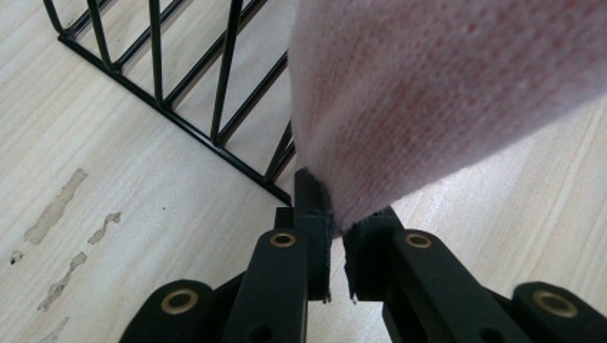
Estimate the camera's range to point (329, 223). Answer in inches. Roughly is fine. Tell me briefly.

Along the camera's viewing axis, point (329, 223) is 3 in out.

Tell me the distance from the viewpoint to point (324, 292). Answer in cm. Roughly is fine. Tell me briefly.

Point (324, 292) appears at a camera distance of 8 cm.

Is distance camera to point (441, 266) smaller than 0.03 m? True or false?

false

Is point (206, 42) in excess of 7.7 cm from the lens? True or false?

true

